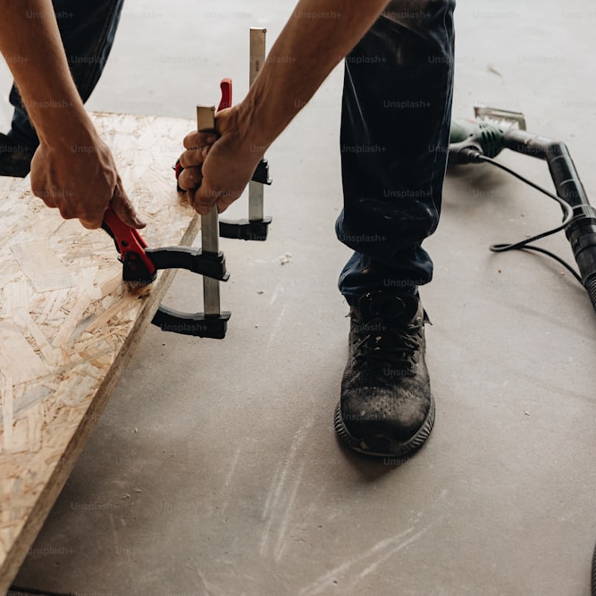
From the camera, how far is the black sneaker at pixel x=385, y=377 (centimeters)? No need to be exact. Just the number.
124
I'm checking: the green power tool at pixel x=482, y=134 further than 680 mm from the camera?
Yes
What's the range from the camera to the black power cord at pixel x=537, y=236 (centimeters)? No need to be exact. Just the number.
151
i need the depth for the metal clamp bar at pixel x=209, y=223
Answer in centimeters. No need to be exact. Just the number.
112
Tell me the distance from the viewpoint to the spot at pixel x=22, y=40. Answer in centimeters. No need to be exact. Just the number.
100
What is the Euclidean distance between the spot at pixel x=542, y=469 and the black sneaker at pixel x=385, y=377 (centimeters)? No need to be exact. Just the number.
20
